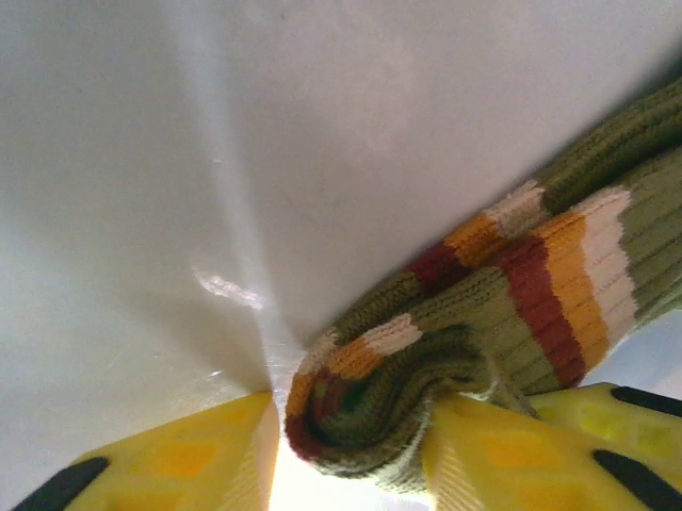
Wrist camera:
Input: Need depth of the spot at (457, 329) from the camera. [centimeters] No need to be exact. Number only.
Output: 8
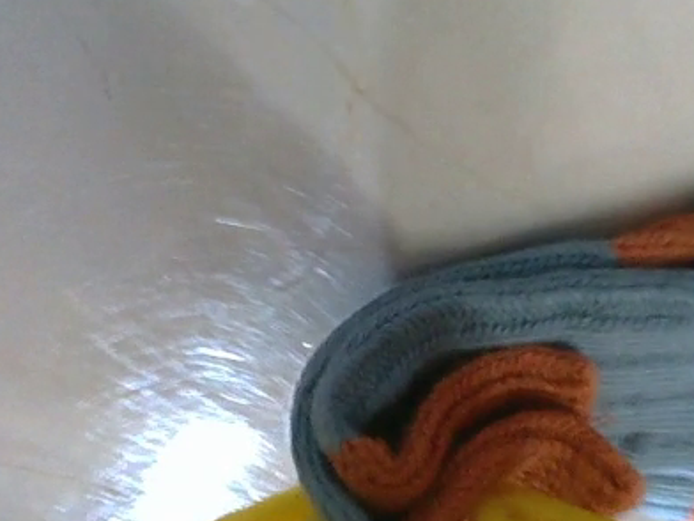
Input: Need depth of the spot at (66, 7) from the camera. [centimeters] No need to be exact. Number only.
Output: 5
